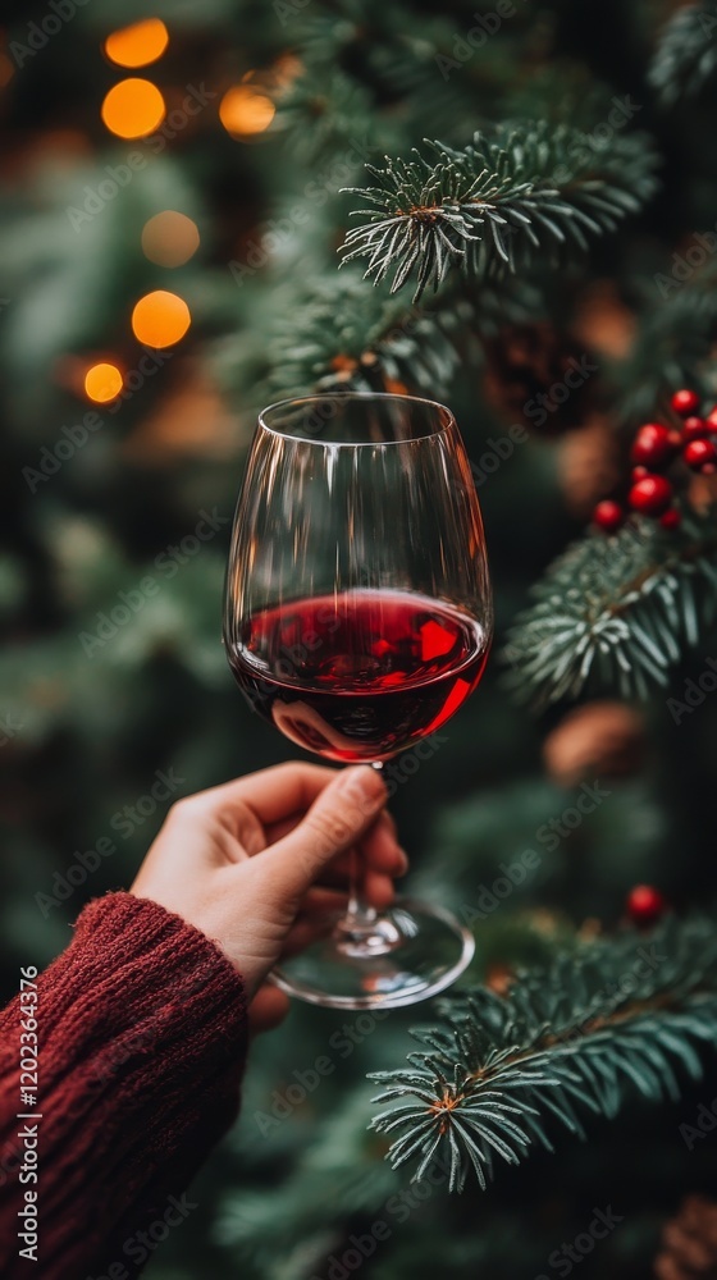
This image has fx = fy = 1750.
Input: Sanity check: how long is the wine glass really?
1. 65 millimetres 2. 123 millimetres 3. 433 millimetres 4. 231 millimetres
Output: 4.
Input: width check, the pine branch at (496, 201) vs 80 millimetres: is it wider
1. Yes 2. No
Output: 2.
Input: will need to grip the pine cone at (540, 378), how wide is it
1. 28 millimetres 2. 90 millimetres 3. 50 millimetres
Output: 3.
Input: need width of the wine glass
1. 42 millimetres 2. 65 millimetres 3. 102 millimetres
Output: 3.
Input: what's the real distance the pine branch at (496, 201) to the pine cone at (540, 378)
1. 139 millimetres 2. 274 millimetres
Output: 1.
